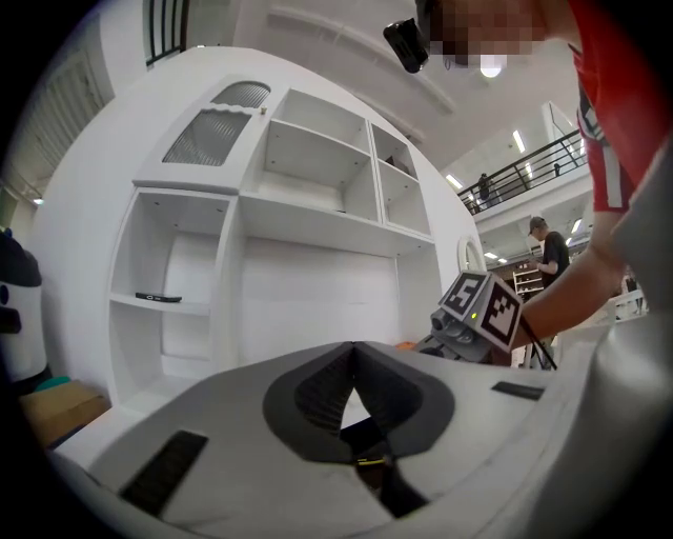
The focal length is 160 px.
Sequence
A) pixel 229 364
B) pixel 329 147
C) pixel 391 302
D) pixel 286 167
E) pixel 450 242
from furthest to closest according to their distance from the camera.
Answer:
pixel 450 242 → pixel 391 302 → pixel 286 167 → pixel 329 147 → pixel 229 364

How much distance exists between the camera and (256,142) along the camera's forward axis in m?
0.321

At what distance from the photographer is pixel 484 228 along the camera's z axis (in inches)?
79.13

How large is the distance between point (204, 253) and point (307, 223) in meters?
0.349

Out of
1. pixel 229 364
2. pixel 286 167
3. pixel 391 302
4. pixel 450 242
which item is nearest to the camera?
pixel 229 364

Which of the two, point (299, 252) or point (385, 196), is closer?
point (299, 252)

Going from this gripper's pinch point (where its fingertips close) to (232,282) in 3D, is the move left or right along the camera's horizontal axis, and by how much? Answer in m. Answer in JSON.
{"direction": "left", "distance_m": 0.278}

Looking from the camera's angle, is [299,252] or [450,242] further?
[450,242]

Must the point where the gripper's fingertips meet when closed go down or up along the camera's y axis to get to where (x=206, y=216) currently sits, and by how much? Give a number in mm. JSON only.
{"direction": "up", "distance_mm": 189}

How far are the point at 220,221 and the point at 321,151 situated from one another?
42.1 cm

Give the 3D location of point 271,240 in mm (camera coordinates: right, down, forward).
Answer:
(-240, -102, 532)

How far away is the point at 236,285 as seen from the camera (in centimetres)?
38.9

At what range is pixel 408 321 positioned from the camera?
682 millimetres

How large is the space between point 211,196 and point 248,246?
9.49 inches

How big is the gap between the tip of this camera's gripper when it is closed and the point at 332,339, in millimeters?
495

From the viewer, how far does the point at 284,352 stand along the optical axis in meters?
0.478

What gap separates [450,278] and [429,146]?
3.572m

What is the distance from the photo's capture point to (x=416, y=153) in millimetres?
1261

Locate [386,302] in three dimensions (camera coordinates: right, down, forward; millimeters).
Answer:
(213, 152, 699)

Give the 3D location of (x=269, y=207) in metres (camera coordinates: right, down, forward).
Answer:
(-0.168, -0.148, 0.350)

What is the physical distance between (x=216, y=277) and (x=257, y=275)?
0.794 feet

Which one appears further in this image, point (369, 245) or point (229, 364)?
point (369, 245)

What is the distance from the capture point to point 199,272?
1.314ft

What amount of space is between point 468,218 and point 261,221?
7.272ft

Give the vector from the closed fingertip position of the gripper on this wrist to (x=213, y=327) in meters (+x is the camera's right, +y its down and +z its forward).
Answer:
(-0.237, 0.053, 0.126)

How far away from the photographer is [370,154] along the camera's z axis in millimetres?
539

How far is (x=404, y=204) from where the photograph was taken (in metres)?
0.745
